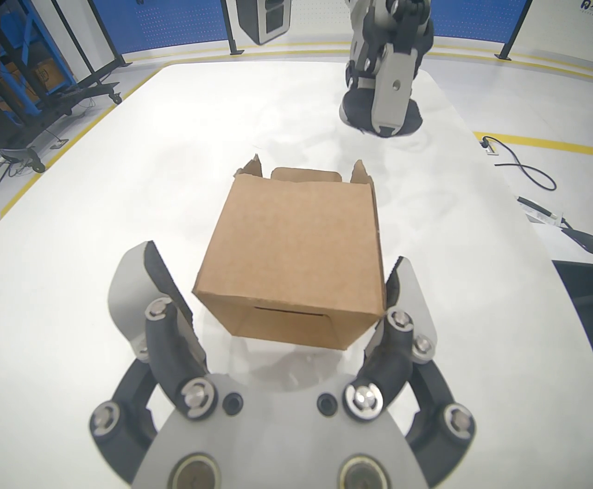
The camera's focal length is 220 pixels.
Depth to point [118, 375], please. Reply in plain English.
Answer:
Depth: 145 millimetres.
Report the depth value at point [93, 151]. Reply in plain English.
Answer:
It's roughly 307 millimetres from the lens.
What distance is point [66, 176] from the camera at? Reply in plain English.
Answer:
Roughly 277 millimetres from the viewpoint.
